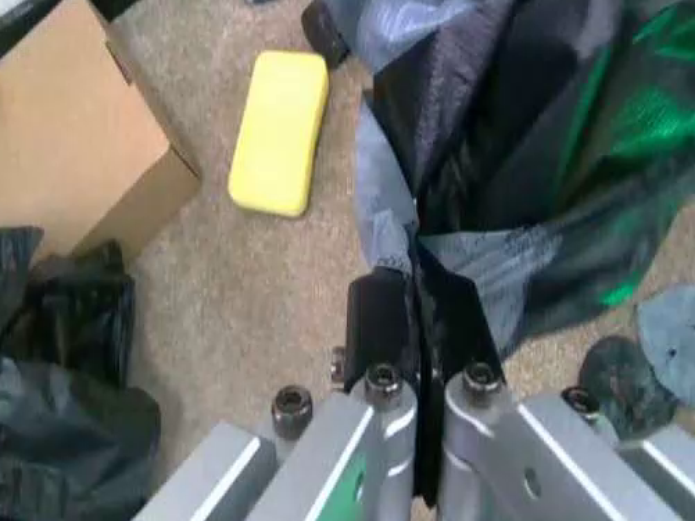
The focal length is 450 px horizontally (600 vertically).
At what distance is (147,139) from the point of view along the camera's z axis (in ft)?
1.238

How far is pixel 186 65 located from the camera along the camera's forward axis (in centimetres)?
45.9

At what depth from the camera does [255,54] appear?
17.47 inches

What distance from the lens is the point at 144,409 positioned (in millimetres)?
350

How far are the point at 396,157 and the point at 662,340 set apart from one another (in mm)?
272

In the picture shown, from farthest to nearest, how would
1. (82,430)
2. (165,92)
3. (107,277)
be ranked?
(165,92)
(107,277)
(82,430)

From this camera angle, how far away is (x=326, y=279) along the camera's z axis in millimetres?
374

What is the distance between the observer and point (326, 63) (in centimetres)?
41.6

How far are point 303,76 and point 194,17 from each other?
162 mm

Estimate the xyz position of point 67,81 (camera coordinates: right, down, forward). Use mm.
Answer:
(-252, -121, 409)

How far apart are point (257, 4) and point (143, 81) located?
0.126 metres

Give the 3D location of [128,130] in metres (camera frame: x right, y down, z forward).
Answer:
(-0.185, -0.082, 0.383)

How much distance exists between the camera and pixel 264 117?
392mm

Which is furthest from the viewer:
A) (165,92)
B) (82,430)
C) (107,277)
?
(165,92)

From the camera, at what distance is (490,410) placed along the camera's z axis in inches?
3.43

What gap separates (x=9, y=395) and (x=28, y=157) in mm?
186

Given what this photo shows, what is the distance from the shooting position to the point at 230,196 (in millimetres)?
389

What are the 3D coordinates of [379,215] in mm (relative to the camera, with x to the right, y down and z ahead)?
(11, -11, 146)

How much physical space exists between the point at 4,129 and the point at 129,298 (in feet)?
0.552

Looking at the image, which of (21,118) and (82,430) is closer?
(82,430)

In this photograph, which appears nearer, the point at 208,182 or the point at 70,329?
the point at 70,329

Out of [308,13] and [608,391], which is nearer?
[608,391]
